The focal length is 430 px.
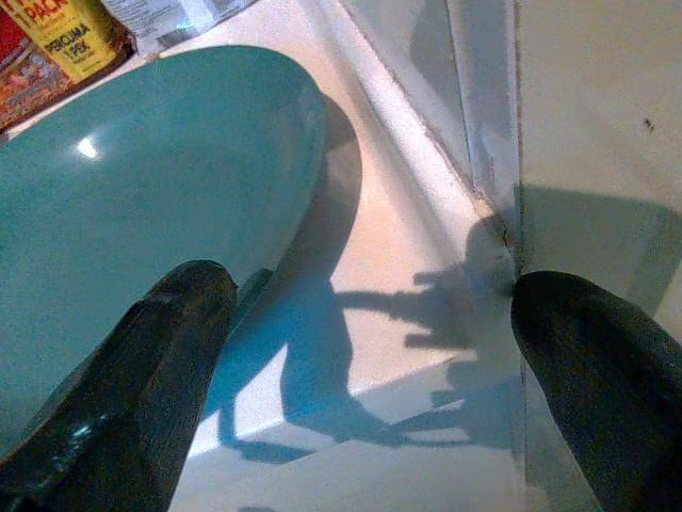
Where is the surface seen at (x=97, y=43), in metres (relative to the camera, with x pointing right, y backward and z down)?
(-0.202, -0.355, -0.174)

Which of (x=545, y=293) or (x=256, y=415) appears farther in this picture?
(x=256, y=415)

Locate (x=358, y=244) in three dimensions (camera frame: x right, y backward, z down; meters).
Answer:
(0.006, -0.155, -0.003)

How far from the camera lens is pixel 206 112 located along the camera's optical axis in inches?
8.76

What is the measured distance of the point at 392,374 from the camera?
12.4cm

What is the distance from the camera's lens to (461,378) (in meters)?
0.128

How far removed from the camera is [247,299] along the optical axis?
0.122 meters

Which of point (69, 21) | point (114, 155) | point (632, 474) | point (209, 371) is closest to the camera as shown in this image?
point (632, 474)

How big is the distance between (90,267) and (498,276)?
0.579 ft

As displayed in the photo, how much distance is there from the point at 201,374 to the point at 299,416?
55 mm

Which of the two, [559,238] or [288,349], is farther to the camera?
[288,349]

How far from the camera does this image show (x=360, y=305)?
0.140m

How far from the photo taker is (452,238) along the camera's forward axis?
11.5cm

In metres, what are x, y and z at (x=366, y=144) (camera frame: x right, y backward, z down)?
(0.010, -0.180, -0.045)

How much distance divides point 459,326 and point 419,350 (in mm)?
13

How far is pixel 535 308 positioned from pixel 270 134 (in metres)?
0.140

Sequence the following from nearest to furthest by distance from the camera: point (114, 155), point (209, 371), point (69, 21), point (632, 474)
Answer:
point (632, 474) < point (209, 371) < point (114, 155) < point (69, 21)

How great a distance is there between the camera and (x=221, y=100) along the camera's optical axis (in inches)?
8.54

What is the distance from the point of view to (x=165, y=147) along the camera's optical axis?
230mm

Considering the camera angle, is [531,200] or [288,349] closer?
[531,200]

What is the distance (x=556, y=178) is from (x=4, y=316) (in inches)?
8.86

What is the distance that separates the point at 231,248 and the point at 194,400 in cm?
9.6

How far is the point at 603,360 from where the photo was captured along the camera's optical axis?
0.069 metres
